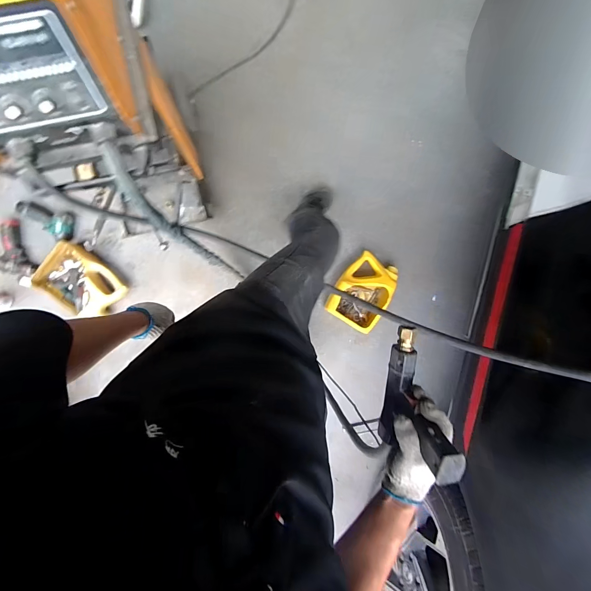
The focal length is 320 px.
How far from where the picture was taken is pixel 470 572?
79.1 centimetres

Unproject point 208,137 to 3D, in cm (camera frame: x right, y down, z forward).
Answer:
(-35.4, -64.4, 129.3)

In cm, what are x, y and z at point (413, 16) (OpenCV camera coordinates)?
(49.3, -116.7, 132.6)

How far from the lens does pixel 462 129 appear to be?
122.9 centimetres

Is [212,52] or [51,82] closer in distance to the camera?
[51,82]

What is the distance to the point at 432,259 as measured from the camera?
1.388 m

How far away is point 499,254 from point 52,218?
157.8 centimetres

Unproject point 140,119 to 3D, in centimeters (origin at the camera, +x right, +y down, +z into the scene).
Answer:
(-32.5, -37.0, 66.7)

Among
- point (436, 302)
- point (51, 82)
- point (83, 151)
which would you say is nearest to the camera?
point (51, 82)

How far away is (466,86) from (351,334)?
104.8cm

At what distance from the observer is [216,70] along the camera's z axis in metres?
1.265

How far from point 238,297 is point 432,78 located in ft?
4.405

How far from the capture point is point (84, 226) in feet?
4.046

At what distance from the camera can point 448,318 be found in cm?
133.4

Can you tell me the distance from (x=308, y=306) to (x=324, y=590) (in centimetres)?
43.6

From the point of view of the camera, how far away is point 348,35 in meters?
1.367

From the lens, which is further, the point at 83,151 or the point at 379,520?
the point at 83,151

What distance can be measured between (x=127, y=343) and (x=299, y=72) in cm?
142.5

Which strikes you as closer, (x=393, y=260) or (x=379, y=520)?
(x=379, y=520)

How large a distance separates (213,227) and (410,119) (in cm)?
96.3

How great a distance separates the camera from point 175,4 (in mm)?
1111

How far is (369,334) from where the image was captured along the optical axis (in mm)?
1288

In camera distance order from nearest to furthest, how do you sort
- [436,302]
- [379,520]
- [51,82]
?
[379,520] < [51,82] < [436,302]
